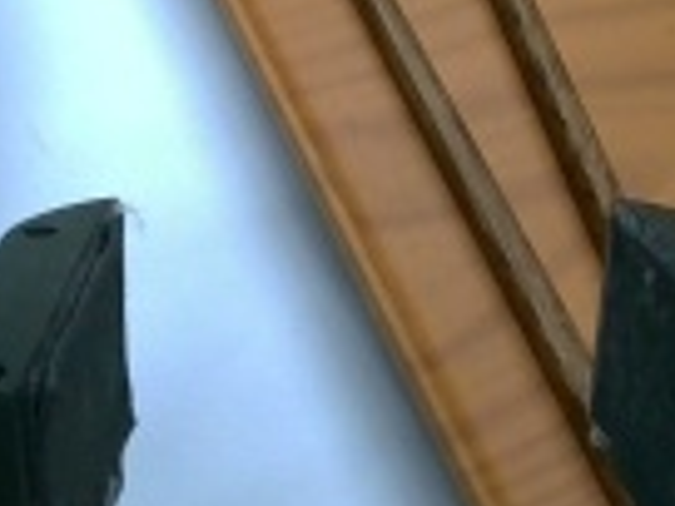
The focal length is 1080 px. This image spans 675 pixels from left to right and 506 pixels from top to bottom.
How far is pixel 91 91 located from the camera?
0.184 meters

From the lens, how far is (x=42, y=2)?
189 mm

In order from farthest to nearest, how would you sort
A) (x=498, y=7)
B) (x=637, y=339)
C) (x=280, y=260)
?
1. (x=498, y=7)
2. (x=280, y=260)
3. (x=637, y=339)

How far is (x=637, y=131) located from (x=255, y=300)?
0.077 meters

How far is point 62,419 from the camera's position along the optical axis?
3.22 inches

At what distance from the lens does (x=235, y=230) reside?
0.585 feet

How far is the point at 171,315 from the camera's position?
0.170 meters

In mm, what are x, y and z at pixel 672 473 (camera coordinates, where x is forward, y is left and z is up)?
(93, -29, -19)

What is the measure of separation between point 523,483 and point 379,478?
0.022m

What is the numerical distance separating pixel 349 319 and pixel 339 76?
0.145 feet

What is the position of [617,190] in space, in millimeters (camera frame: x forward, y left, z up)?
(189, -48, 11)

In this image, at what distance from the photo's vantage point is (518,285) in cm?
17.9

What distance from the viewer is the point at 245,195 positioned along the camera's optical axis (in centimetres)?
18.1

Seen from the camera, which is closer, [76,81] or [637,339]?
[637,339]

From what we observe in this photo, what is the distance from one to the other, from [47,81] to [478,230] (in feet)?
0.254

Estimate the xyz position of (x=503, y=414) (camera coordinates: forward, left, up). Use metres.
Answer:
(0.169, -0.026, -0.025)

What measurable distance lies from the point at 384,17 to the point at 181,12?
1.44 inches

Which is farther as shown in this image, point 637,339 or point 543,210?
point 543,210

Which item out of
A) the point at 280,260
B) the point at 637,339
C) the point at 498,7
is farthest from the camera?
the point at 498,7

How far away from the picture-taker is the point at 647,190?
7.55 inches

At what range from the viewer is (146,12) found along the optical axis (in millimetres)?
193
